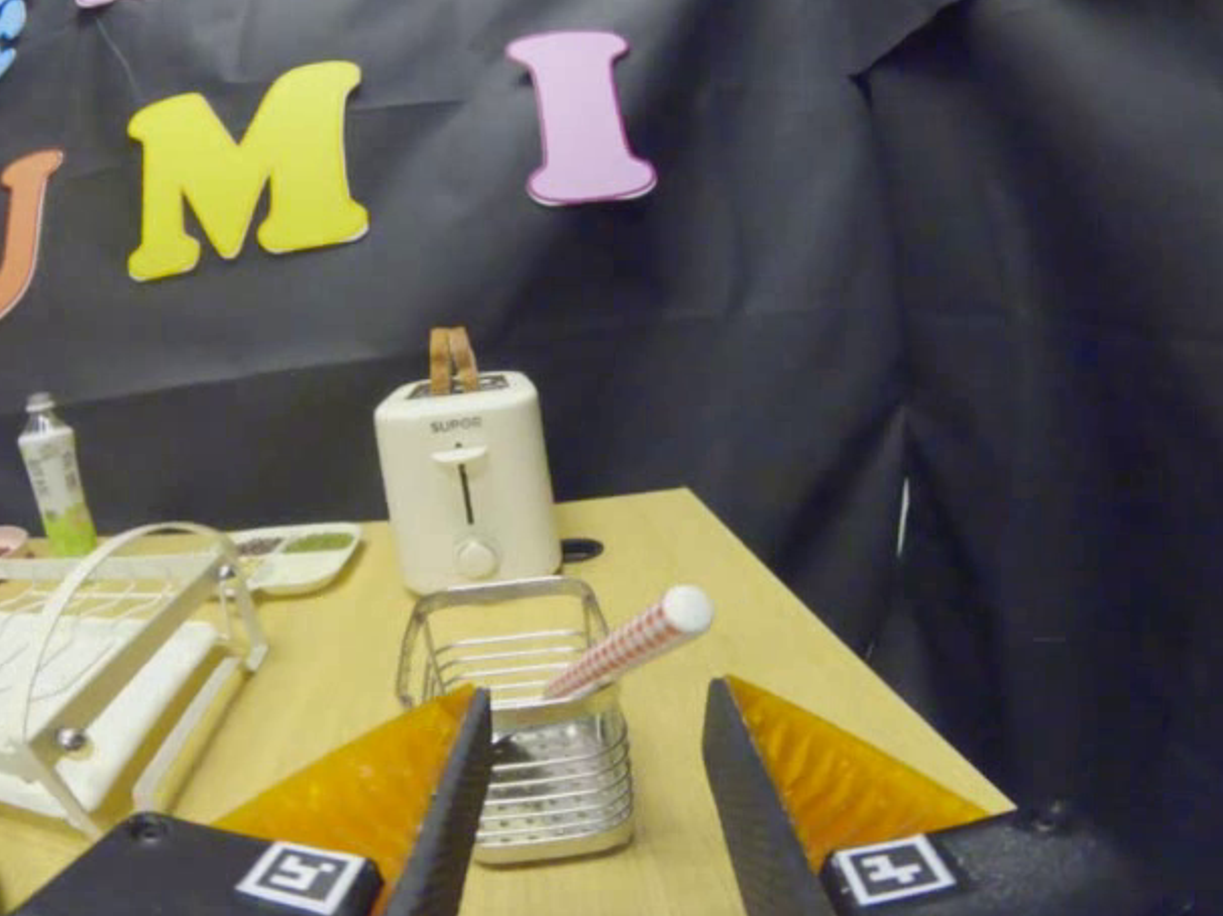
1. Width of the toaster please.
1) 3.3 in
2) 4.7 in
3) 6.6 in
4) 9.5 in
2)
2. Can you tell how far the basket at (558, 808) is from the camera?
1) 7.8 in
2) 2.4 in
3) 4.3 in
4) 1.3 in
1)
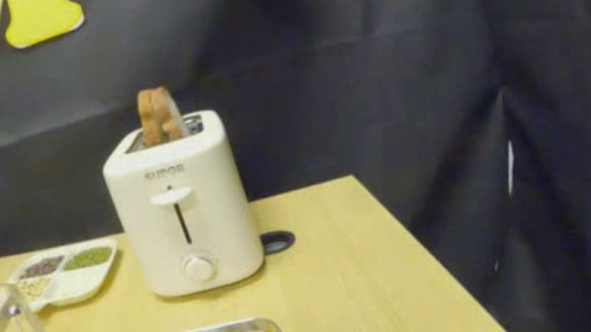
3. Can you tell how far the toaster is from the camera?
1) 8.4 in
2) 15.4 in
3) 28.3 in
2)
